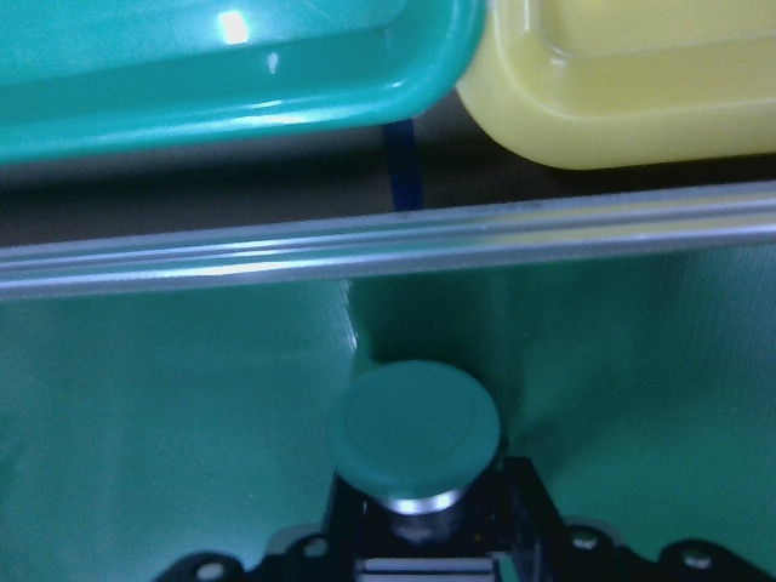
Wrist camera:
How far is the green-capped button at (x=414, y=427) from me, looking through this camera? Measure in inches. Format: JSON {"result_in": 5.0}
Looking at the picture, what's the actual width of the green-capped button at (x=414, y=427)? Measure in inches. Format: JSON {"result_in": 1.5}
